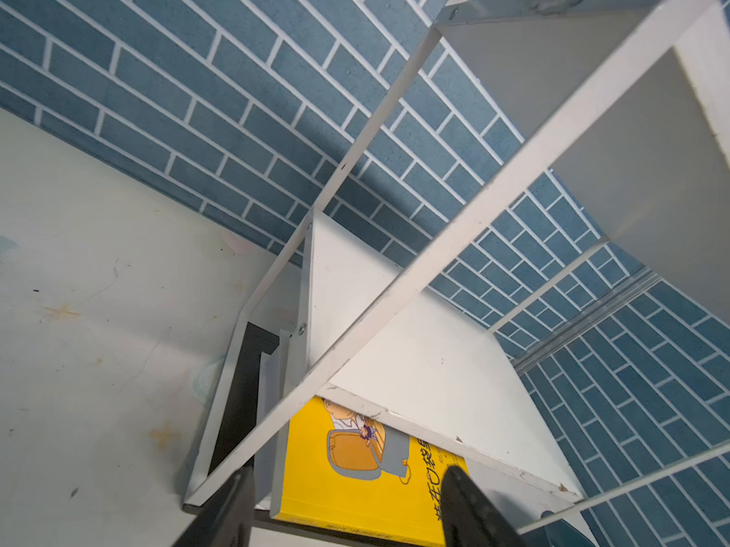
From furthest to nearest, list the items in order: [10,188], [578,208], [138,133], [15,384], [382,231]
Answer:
1. [578,208]
2. [382,231]
3. [138,133]
4. [10,188]
5. [15,384]

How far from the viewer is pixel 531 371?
876mm

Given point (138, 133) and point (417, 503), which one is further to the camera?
point (138, 133)

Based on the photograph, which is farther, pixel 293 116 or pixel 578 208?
pixel 578 208

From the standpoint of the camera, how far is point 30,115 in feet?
1.247

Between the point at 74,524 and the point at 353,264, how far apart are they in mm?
250

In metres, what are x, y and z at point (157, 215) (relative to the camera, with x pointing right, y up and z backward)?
(-0.287, 0.074, -0.421)

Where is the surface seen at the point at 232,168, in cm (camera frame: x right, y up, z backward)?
(-20.4, 14.7, -47.6)

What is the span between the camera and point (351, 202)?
1.814 ft

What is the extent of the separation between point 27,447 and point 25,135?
37.6 cm

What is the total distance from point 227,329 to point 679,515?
845 mm

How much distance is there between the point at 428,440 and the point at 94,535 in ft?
0.725

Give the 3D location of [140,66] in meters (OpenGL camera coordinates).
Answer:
(-0.274, 0.235, -0.381)

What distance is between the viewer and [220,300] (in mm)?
388

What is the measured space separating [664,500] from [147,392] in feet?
2.901

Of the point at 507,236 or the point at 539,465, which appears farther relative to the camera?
the point at 507,236

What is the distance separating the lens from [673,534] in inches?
22.55

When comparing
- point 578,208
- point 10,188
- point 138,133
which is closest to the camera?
point 10,188

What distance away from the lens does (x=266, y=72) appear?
417 mm

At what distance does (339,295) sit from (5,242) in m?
0.312

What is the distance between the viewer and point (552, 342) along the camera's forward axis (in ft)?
2.833

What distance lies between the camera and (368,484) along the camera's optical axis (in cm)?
23.0

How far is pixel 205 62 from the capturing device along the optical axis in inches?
15.55
